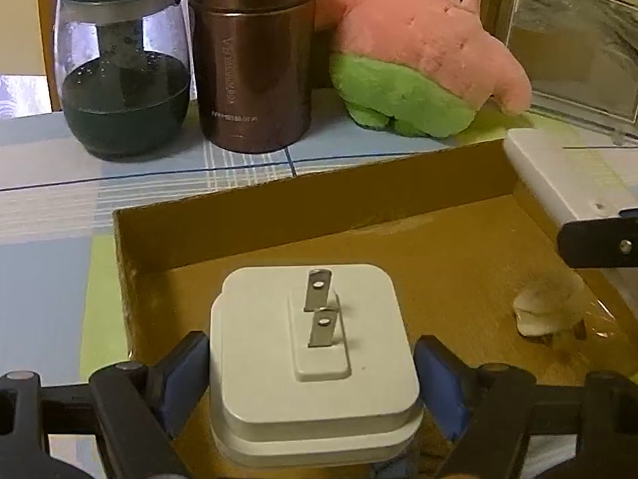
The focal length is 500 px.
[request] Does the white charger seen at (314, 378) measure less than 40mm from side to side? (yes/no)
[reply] No
